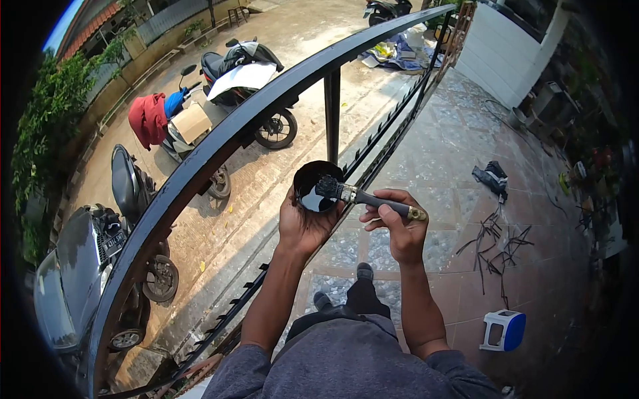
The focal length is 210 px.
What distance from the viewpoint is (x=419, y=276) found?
28.0 cm

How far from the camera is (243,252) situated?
1.56 metres

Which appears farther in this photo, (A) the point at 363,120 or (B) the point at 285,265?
(A) the point at 363,120

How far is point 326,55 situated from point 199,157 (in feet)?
0.92

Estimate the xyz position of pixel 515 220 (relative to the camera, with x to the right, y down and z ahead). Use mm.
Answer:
(1713, 251, 1194)

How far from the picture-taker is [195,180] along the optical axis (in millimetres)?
237

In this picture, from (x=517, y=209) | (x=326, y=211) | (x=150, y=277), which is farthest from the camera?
(x=150, y=277)

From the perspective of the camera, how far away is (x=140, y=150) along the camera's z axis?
2059 millimetres

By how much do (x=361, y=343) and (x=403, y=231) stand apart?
0.848ft

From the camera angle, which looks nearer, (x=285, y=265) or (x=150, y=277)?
(x=285, y=265)

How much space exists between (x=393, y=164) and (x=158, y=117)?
200.3 cm

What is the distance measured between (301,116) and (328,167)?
6.478 ft

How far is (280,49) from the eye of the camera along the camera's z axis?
2.62 meters

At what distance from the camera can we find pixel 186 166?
0.767 ft

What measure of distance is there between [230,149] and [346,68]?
274.4cm

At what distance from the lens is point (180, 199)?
228 mm

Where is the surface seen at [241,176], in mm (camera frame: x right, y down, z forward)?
(-810, -163, 1916)

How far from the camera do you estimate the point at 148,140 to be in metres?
1.13

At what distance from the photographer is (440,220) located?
1360mm

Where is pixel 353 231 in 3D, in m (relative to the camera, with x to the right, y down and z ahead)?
(0.228, 0.292, 1.499)

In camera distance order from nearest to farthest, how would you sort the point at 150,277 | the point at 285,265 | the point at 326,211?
the point at 285,265 < the point at 326,211 < the point at 150,277

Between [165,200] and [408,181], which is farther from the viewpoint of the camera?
[408,181]

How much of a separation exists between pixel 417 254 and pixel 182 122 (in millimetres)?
1598
